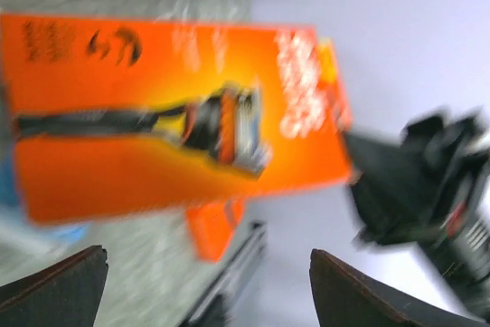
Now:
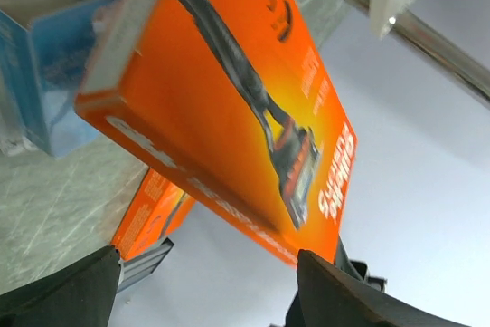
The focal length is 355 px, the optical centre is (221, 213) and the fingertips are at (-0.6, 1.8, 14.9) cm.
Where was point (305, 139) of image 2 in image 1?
[222, 101]
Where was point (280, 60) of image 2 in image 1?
[145, 74]
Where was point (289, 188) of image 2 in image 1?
[225, 154]
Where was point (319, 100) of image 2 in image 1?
[220, 54]
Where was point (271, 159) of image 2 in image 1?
[184, 152]
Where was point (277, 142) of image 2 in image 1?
[184, 133]
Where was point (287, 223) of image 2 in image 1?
[238, 184]
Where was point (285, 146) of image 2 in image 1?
[196, 128]
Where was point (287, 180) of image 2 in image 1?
[217, 151]
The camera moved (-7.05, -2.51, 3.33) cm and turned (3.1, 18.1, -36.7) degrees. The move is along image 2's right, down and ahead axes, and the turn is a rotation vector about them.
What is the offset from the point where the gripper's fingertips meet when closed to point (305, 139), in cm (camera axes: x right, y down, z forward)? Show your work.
In image 1: (222, 101)
Lens distortion: small
With the camera's turn undone = (222, 101) rotated by (-3.1, -18.1, 36.7) degrees = (178, 107)
Shift in x = 178 - 305 = -127 px
Pixels from centre = 178 - 221 = -43 px
Depth = (focal length · move right - pixels from centre · move ahead) / shift = (355 · (-7.05) - (-43) · 3.33) / (-127) = (-2502.75 - (-143.19)) / (-127) = -2359.56 / (-127) = 18.6 cm
Right of the camera = (x - centre x) · depth / focal length = (305 - 221) · 18.6 / 355 = 4.4 cm
Down from the camera = (y - centre y) · depth / focal length = (139 - 213) · 18.6 / 355 = -3.9 cm
From the fingertips = (right, down, depth) - fingertips = (4.4, -3.9, 18.6) - (-0.6, 1.8, 14.9) = (5.0, -5.7, 3.7) cm
Between the fingers? no
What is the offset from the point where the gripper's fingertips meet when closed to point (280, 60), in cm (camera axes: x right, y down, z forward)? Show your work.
In image 1: (145, 74)
Lens distortion: small
With the camera's turn undone = (145, 74) rotated by (-3.1, -18.1, 36.7) degrees = (131, 30)
Shift in x = 131 - 280 = -149 px
Pixels from centre = 131 - 221 = -90 px
Depth = (focal length · move right - pixels from centre · move ahead) / shift = (355 · (-7.05) - (-90) · 3.33) / (-149) = (-2502.75 - (-299.7)) / (-149) = -2203.05 / (-149) = 14.8 cm
Right of the camera = (x - centre x) · depth / focal length = (280 - 221) · 14.8 / 355 = 2.5 cm
Down from the camera = (y - centre y) · depth / focal length = (60 - 213) · 14.8 / 355 = -6.4 cm
From the fingertips = (right, down, depth) - fingertips = (2.5, -6.4, 14.8) - (-0.6, 1.8, 14.9) = (3.1, -8.2, -0.1) cm
Between the fingers? no
